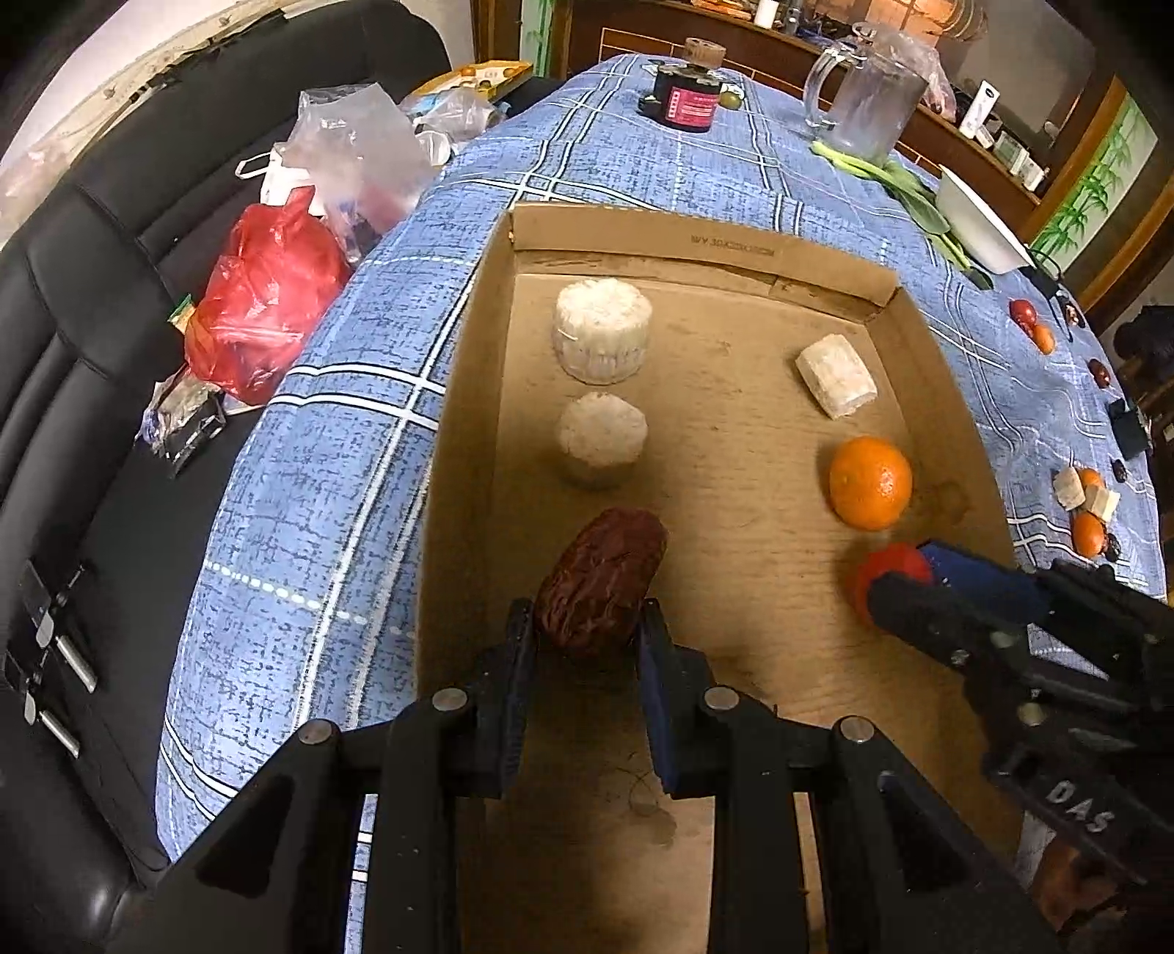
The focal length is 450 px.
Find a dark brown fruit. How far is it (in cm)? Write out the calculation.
Pixel: (588, 601)
Edge pixels: (557, 562), (644, 596)
Size in pixels = √((644 - 557)² + (596 - 562)²) = 93 px
Real size ≈ 2.4 cm
Distance from the camera = focal length × real size / size in pixels = 450 × 2.4 / 93 = 11.6 cm
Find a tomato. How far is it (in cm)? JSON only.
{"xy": [899, 558], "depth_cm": 12.2}
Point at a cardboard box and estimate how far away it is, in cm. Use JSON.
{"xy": [593, 859], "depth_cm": 10.0}
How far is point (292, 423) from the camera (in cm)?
14.4
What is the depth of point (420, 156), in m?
0.518
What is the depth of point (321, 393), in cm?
14.8
